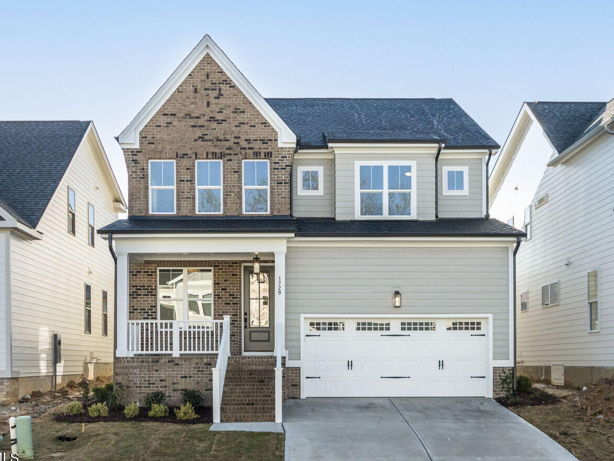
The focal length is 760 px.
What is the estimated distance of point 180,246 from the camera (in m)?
18.1

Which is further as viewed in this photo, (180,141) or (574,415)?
(180,141)

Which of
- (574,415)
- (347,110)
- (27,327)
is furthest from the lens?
(347,110)

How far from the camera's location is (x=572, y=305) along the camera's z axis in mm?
21045

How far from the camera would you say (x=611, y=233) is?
18.6 m

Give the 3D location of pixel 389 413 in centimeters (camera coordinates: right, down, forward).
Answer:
(184, 409, 1685)

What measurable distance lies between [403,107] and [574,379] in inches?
374

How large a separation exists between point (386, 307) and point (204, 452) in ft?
21.9

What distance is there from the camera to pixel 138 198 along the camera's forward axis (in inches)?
772

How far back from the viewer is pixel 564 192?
867 inches

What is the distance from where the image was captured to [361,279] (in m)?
18.9

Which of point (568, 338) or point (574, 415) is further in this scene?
point (568, 338)

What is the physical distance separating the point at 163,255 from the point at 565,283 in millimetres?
11401

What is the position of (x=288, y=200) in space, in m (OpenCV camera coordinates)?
(-0.48, -0.77, 19.80)

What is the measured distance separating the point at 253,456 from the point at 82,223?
13641 mm

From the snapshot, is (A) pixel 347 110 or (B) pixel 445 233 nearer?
(B) pixel 445 233

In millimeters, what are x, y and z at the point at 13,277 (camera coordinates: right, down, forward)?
(-7309, 1177, 18884)

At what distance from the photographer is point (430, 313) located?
738 inches

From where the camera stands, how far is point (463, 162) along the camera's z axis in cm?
2080

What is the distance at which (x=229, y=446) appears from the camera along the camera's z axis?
1408 cm

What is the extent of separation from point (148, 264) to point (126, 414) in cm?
456

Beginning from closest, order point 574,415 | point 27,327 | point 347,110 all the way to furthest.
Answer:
point 574,415 < point 27,327 < point 347,110

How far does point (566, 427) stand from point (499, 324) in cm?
361
